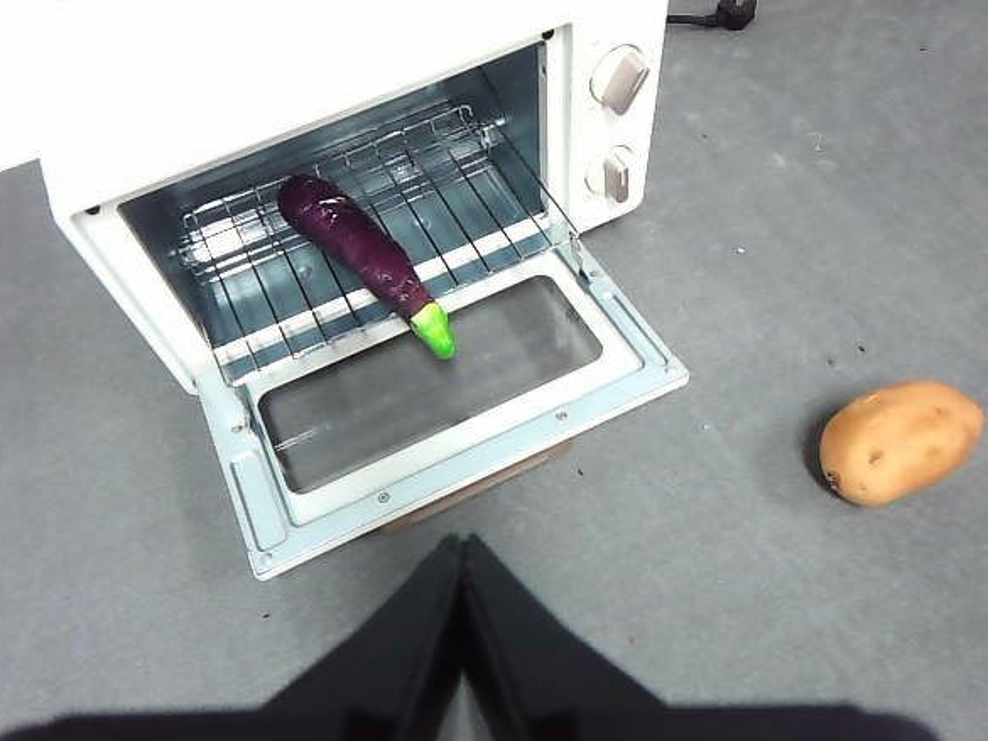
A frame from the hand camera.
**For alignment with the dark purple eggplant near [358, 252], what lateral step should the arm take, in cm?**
6.4 cm left

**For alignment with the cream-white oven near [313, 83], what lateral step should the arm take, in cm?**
8.1 cm left

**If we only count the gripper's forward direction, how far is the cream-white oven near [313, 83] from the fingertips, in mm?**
approximately 348 mm

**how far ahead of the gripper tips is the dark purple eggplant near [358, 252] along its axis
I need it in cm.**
approximately 37.0 cm

